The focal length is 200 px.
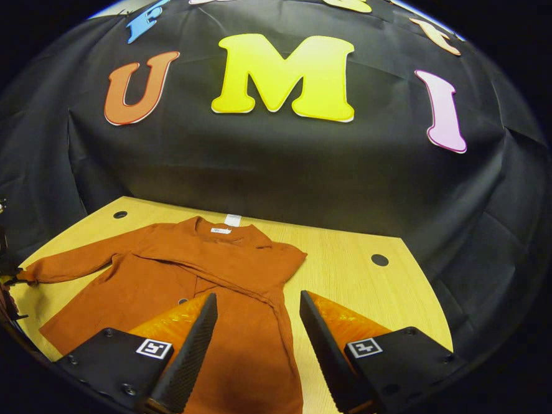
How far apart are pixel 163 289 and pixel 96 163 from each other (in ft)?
2.076

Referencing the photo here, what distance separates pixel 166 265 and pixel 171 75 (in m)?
0.586

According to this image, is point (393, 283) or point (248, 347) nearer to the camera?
point (248, 347)

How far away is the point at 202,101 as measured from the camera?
42.8 cm

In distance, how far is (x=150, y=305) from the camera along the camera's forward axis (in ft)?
0.850

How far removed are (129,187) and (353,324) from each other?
2.588 feet

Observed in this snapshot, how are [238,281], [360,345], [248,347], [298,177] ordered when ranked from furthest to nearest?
[298,177], [238,281], [248,347], [360,345]

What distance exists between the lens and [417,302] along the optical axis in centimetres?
32.8

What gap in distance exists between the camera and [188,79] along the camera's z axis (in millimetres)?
402

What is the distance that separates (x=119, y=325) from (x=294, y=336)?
0.991 ft

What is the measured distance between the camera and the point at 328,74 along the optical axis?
1.209 ft

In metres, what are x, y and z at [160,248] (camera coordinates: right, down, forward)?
(-0.267, 0.109, 0.398)

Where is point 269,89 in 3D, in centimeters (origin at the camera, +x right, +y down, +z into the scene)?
(-0.9, -32.0, 40.1)

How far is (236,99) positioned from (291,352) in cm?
59.9

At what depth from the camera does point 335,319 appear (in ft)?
0.323

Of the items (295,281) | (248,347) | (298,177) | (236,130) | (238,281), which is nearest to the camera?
(248,347)

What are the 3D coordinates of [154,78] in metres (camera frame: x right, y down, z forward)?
(-0.351, -0.447, 0.392)

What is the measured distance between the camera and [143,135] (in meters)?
0.473

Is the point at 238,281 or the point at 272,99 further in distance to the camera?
the point at 272,99

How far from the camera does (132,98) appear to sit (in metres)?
0.411

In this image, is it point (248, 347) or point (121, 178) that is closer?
point (248, 347)

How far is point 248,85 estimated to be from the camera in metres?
0.401

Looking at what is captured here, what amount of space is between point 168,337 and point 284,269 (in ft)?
1.161
